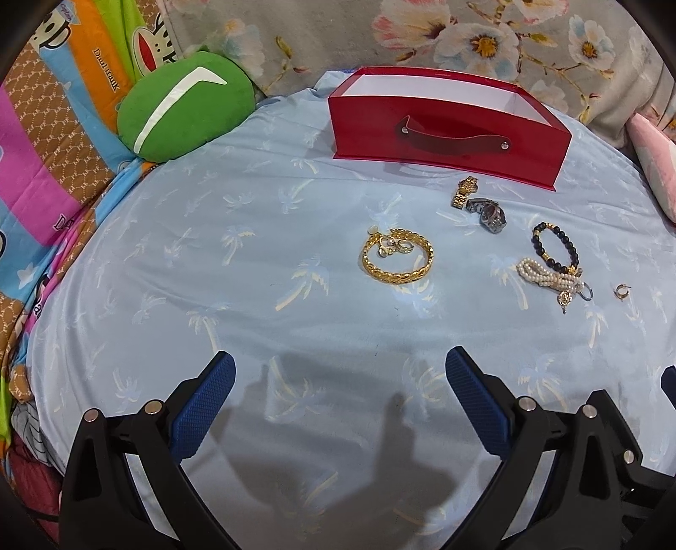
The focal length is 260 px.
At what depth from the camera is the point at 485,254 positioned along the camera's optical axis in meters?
0.203

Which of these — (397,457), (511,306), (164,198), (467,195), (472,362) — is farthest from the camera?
(164,198)

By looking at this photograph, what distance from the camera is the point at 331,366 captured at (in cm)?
16.4

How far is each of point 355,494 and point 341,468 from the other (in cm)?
1.9

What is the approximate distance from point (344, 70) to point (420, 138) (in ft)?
1.419

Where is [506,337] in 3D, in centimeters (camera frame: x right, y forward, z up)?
(12.2, 15.5, -4.5)

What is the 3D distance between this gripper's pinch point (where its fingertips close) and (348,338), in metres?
0.046

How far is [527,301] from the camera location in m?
0.170

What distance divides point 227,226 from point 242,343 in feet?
0.487

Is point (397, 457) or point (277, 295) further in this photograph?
point (277, 295)

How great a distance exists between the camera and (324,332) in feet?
0.591

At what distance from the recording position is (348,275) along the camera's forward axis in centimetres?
20.8

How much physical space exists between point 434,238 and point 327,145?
0.245 m

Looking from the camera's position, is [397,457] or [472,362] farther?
[397,457]

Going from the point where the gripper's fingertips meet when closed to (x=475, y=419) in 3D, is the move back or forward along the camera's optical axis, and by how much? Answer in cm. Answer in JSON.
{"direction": "back", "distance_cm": 5.5}

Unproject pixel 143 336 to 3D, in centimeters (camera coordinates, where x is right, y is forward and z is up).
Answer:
(-18.7, 19.3, -5.9)

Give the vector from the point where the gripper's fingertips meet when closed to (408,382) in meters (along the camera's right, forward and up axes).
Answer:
(0.045, 0.019, -0.033)

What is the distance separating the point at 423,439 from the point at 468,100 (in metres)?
0.548

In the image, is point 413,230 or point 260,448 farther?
point 413,230

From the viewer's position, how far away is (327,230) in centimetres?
24.4

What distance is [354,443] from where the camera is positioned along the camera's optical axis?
0.131 m

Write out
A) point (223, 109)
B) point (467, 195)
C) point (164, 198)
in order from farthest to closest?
point (223, 109) > point (164, 198) > point (467, 195)

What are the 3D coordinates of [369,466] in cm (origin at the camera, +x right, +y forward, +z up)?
(1.8, 12.1, -11.2)

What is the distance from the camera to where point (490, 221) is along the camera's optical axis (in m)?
0.216

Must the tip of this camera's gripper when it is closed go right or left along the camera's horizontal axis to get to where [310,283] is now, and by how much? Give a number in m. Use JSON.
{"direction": "left", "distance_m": 0.022}

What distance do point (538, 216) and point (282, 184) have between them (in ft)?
1.010

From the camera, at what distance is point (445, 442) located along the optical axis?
122 mm
